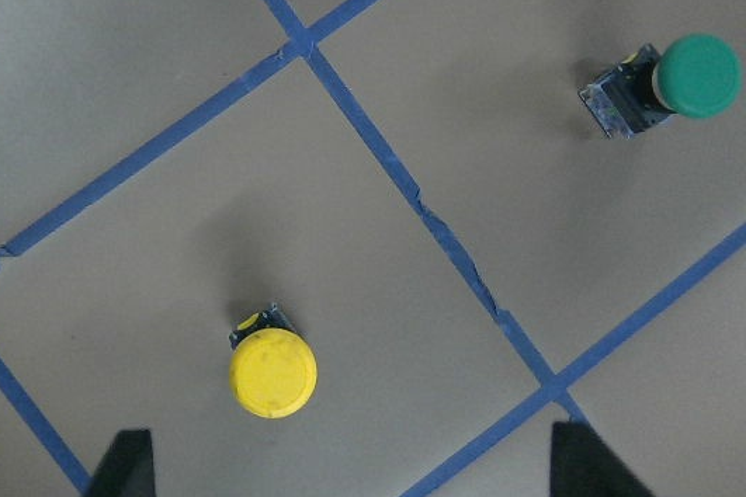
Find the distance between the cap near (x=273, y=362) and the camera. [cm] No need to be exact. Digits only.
28
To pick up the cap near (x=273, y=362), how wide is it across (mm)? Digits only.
38
